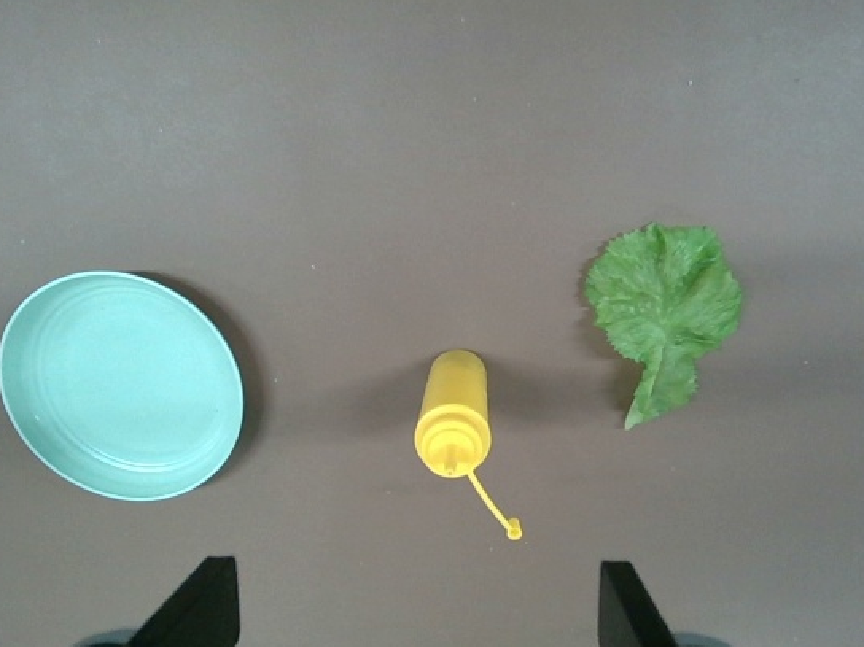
**Question:** if the hand moves 80 centimetres straight ahead, does it still fall short of the plate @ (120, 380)
(A) Yes
(B) No
**Answer:** (B)

**Question:** How far is the leaf from my fingertips?
(A) 66.7 centimetres
(B) 37.4 centimetres
**Answer:** (B)

**Question:** Does the plate appear on the left or right relative to the tool tip?
(A) left
(B) right
**Answer:** (A)

